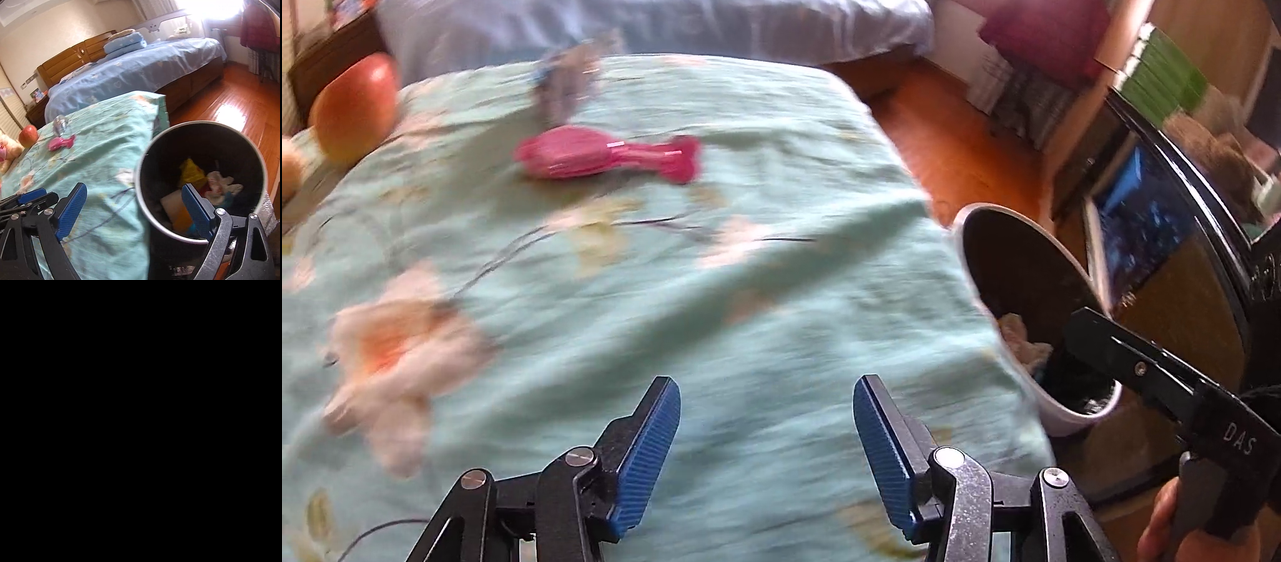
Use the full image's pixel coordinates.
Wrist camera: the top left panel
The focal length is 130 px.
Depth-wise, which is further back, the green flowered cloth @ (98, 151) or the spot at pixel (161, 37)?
The spot at pixel (161, 37).
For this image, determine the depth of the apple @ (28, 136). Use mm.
The apple @ (28, 136) sits about 359 mm away.
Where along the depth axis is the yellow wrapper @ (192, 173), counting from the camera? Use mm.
236 mm from the camera.
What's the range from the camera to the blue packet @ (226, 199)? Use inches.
The camera is 6.8 in from the blue packet @ (226, 199).
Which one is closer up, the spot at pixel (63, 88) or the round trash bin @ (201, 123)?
I'd say the round trash bin @ (201, 123).
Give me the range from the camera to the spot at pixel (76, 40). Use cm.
Roughly 180.7 cm.
